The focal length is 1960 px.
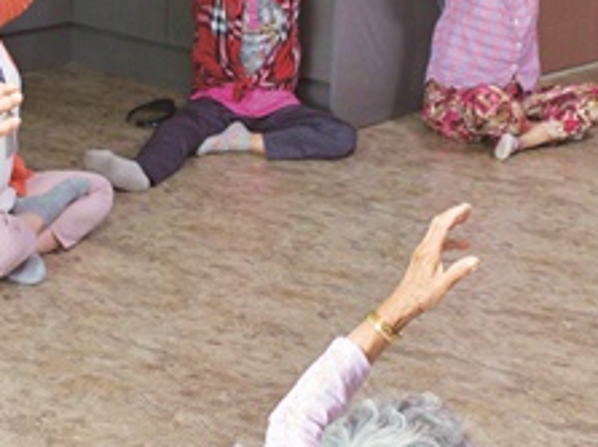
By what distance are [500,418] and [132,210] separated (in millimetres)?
1592

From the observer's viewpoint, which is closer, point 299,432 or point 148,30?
point 299,432

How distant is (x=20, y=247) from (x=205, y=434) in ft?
3.17

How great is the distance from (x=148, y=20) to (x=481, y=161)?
4.52 ft

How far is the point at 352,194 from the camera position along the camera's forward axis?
5.57 metres

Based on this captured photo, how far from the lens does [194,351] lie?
4328mm

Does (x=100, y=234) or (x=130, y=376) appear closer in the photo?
(x=130, y=376)

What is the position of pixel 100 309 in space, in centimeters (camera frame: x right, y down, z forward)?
(-46, 20, 457)

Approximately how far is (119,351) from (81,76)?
2675mm

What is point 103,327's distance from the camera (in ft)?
14.6

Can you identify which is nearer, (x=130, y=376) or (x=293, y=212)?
(x=130, y=376)

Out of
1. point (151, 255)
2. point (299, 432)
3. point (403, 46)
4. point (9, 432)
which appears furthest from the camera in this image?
point (403, 46)

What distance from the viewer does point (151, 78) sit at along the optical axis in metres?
6.77

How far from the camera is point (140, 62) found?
22.3 feet

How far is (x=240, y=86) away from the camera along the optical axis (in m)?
5.98

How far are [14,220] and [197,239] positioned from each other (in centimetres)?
58

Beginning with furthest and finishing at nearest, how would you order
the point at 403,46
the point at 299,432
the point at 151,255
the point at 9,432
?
the point at 403,46 > the point at 151,255 > the point at 9,432 > the point at 299,432

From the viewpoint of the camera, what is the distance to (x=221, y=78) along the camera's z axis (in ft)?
19.7

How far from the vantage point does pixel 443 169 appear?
5.86 m

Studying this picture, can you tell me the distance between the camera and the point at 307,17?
609 cm

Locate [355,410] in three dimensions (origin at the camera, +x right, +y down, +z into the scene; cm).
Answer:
(6, 20, 215)

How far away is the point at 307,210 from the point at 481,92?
928mm

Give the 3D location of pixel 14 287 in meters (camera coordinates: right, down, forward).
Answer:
(-0.68, 0.15, 4.68)
